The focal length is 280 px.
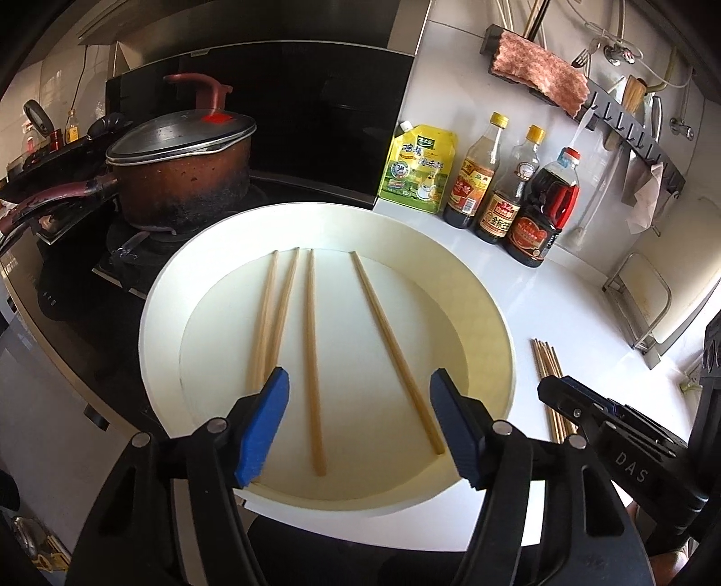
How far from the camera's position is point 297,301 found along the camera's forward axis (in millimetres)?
259

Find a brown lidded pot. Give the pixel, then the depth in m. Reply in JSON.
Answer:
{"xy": [180, 176], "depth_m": 0.206}

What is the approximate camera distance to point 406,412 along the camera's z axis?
0.20 meters

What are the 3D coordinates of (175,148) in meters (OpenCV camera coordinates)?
(-0.169, -0.140, 0.181)

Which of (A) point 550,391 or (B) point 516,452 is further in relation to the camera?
(A) point 550,391

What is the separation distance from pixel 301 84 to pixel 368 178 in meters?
0.23

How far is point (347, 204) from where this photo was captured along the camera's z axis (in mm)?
485

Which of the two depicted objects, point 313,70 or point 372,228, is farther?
point 313,70

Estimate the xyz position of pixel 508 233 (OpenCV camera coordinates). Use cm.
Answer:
(30.6, -14.2, 49.6)

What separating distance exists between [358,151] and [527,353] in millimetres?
428

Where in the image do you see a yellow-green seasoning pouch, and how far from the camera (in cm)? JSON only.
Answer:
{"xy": [419, 169], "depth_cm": 49.4}

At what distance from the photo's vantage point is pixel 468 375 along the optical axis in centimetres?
24.0

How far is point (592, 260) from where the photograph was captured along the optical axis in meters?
0.52

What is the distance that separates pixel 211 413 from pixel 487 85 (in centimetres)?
63.9

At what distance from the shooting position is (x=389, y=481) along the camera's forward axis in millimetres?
161

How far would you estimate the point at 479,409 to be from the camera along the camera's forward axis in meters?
0.08

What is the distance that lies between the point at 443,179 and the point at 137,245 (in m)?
0.53

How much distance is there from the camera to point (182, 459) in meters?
0.06

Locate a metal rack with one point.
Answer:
(667, 292)

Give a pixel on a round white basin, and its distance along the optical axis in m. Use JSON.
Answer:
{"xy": [158, 289], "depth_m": 0.166}

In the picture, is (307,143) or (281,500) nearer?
(281,500)
